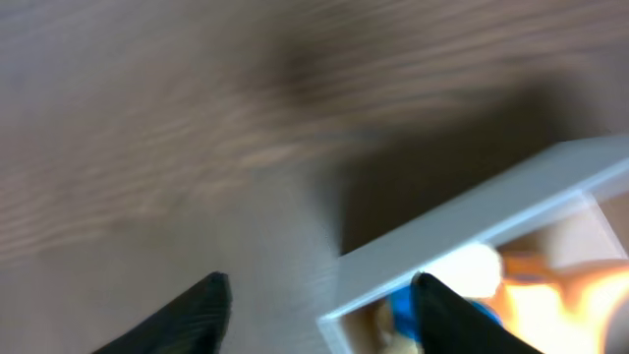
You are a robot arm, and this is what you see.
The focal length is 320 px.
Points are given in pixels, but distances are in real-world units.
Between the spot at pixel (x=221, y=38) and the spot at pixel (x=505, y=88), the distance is 0.226 m.
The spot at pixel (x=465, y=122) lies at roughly 0.237 m from the camera.
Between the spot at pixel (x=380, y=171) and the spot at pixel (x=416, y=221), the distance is 0.046 m.
